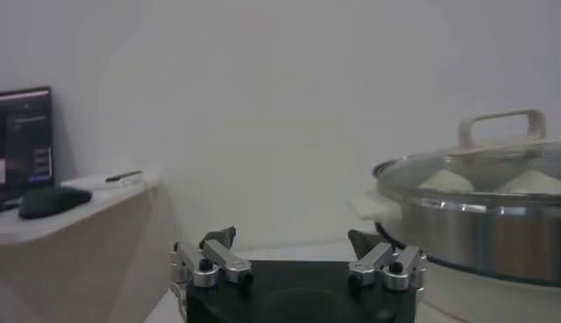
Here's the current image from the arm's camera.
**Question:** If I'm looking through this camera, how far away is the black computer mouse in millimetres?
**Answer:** About 437 millimetres

